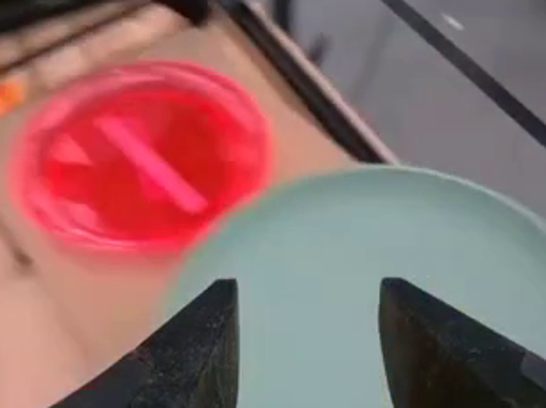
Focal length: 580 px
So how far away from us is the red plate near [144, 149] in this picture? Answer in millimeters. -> 384 millimeters.
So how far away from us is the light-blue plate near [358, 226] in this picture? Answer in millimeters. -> 305 millimeters.
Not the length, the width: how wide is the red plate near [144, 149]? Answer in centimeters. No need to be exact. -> Looks like 16 centimeters.
